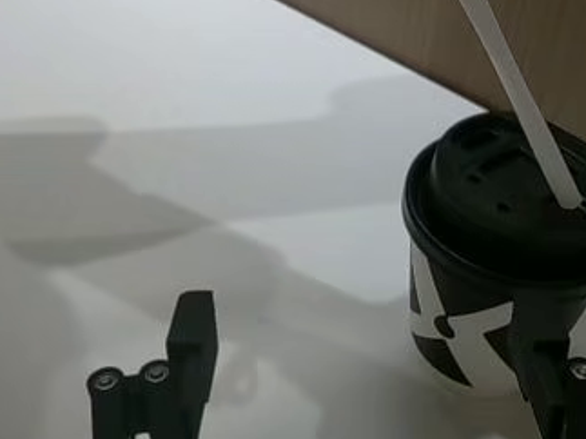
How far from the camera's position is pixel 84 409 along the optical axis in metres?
0.320

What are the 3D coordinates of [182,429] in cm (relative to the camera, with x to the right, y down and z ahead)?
(-2.3, 4.3, 15.1)

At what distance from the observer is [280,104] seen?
47.4 centimetres

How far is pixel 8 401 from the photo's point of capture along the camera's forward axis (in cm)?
32.2

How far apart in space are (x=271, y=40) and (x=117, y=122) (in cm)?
14.0

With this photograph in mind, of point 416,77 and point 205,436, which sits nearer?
point 205,436

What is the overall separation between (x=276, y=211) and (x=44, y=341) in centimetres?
13.9

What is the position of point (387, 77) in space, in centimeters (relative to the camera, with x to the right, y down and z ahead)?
(6.7, -10.1, 49.8)

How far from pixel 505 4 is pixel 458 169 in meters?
0.206

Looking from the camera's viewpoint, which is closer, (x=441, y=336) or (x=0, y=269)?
(x=441, y=336)

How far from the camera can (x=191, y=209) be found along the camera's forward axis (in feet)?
1.331

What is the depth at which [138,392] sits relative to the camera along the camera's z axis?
15.2 centimetres

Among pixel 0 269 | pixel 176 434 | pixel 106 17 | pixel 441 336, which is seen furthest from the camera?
pixel 106 17

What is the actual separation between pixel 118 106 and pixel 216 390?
8.88 inches

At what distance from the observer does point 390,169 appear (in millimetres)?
429

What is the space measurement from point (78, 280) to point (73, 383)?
2.37 inches

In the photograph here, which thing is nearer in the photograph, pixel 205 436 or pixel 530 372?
pixel 530 372

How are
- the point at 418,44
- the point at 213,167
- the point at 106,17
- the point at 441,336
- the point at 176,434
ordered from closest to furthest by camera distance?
the point at 176,434 → the point at 441,336 → the point at 213,167 → the point at 418,44 → the point at 106,17

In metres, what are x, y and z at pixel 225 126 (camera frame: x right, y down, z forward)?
(-0.043, -0.061, 0.458)

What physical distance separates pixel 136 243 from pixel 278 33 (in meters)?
0.228

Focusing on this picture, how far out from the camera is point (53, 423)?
0.315m

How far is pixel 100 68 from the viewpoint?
502 mm

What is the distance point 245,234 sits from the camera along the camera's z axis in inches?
15.45
